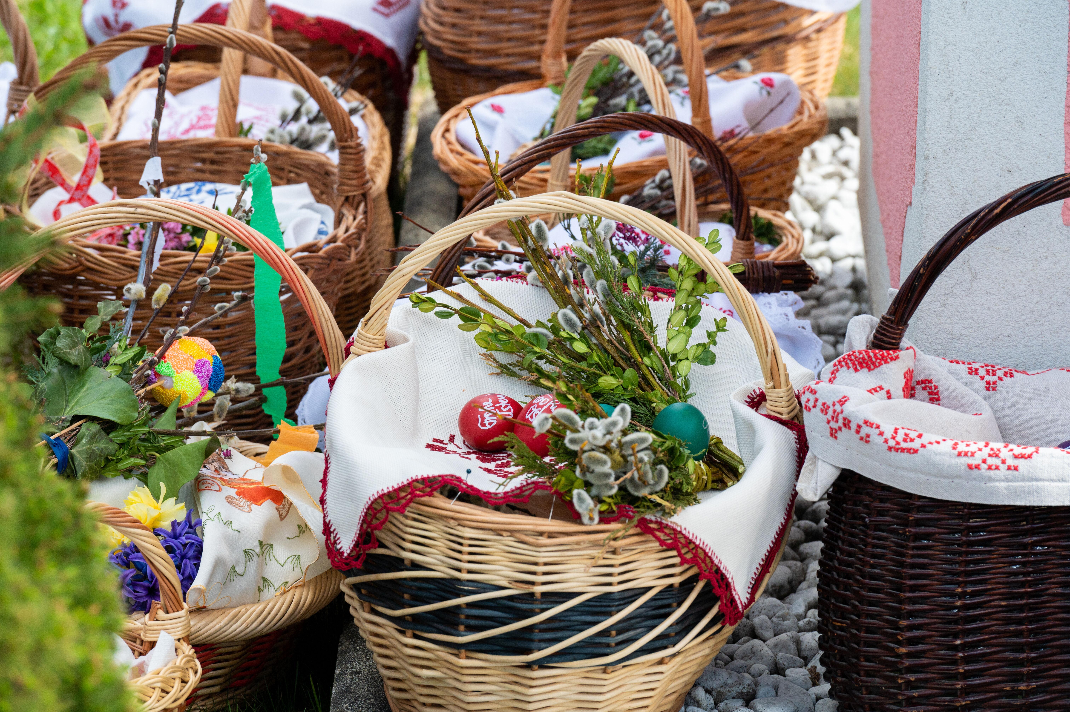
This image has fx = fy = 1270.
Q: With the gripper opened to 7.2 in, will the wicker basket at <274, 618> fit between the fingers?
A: No.
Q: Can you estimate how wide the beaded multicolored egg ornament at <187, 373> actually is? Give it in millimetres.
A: 55
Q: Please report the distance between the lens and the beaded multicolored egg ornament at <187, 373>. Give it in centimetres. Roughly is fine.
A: 109
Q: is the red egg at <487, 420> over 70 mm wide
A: No.
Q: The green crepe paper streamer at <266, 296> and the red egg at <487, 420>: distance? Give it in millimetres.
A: 236
